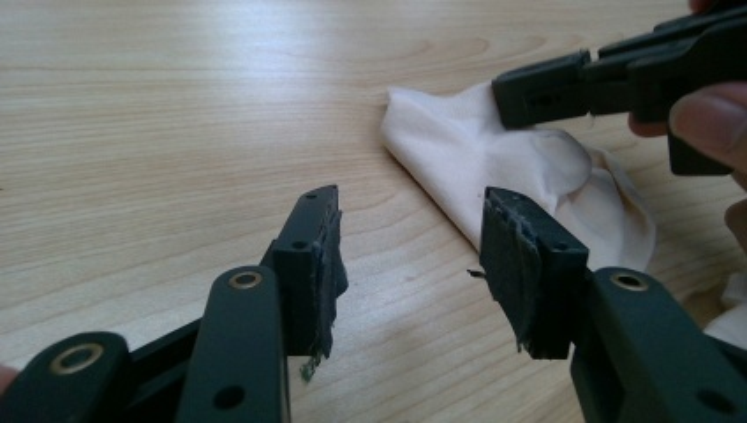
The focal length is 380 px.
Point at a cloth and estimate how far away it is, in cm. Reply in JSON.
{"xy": [450, 141], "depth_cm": 16.2}
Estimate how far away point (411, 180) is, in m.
0.161
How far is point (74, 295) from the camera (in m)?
0.109
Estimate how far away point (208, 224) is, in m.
0.130
